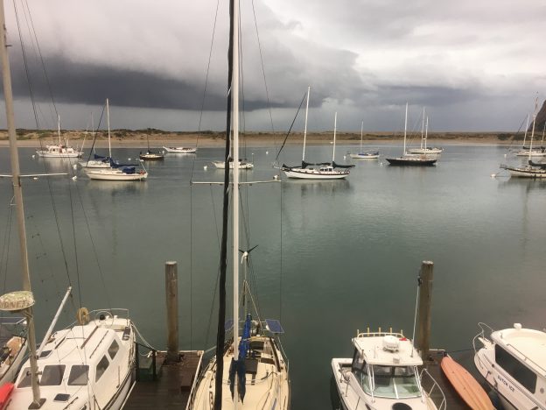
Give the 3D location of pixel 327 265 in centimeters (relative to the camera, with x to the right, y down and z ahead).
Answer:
(405, 443, 3045)

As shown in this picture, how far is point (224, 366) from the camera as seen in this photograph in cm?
1369

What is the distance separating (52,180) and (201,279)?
60546 mm

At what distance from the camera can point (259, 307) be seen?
22906 mm

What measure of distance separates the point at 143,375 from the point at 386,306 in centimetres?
1395

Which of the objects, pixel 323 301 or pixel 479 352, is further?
pixel 323 301

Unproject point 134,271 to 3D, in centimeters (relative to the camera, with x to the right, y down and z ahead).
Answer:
(-968, 461, 2873)

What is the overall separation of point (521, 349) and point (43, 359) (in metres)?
15.6

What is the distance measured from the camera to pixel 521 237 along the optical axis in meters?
39.6

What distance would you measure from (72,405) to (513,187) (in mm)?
79727

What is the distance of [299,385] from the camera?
1642cm

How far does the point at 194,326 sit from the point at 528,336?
14.7m

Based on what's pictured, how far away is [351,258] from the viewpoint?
3203 cm

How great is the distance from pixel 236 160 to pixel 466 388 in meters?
11.7

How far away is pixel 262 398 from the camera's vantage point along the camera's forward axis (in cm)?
1219

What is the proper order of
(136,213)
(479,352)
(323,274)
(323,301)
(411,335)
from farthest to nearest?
1. (136,213)
2. (323,274)
3. (323,301)
4. (411,335)
5. (479,352)

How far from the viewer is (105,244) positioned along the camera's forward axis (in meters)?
35.3

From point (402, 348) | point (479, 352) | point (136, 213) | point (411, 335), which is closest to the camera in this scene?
point (402, 348)

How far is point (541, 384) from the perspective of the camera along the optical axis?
12.8 metres

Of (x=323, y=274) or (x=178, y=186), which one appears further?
(x=178, y=186)

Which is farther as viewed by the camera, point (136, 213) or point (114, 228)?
point (136, 213)

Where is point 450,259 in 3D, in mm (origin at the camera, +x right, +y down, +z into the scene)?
(13768, 4250, 31984)

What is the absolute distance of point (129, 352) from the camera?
1492 centimetres
